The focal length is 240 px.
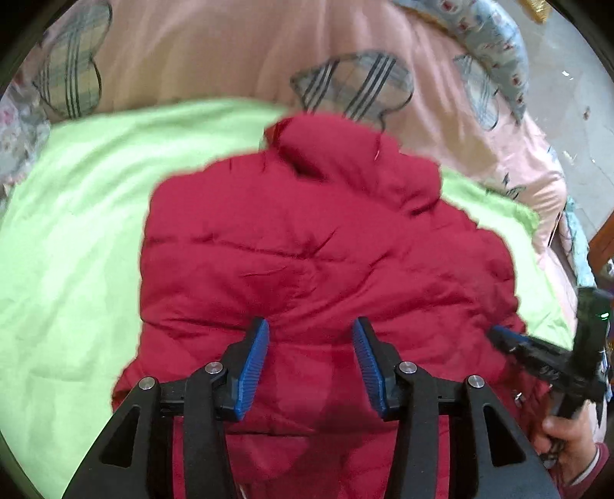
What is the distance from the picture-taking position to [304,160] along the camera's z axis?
0.574 ft

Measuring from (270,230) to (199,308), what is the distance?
6.0 cm

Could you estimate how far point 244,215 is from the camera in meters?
0.142

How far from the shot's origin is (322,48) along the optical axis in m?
0.192

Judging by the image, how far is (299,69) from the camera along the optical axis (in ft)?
0.700

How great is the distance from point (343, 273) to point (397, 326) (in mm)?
49

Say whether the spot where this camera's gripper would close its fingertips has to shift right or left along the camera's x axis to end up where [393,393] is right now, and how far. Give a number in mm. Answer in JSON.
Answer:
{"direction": "right", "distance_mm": 28}

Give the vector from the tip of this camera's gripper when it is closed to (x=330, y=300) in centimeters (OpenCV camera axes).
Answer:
(1.2, -0.8, 0.5)

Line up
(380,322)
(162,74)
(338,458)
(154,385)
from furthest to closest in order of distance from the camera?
(162,74)
(380,322)
(338,458)
(154,385)

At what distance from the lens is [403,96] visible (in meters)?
0.228

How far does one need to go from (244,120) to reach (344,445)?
1.105 ft

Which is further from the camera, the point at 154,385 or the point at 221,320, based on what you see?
the point at 221,320

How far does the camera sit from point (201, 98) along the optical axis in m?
0.237

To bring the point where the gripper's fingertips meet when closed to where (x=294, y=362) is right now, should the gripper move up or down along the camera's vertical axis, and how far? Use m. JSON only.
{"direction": "down", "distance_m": 0.027}

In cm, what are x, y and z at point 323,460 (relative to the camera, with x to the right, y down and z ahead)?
(0.7, 11.4, 9.6)

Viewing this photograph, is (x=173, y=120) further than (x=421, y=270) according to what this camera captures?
Yes

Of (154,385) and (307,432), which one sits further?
(307,432)

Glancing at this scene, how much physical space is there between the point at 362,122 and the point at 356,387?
28.1 cm

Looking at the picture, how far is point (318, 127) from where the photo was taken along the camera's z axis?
0.575 ft

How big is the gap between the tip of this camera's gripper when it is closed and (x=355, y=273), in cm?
3.7

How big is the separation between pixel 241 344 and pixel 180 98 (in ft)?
1.029

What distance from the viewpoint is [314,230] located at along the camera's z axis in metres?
0.145

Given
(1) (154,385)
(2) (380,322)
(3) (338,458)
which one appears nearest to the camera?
(1) (154,385)

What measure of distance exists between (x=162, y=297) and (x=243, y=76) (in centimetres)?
25.3

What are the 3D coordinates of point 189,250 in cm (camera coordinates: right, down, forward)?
(-6.8, -0.1, 12.4)

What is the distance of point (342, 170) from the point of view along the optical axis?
177mm

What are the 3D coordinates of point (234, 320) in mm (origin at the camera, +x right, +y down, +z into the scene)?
(-41, 37, 123)
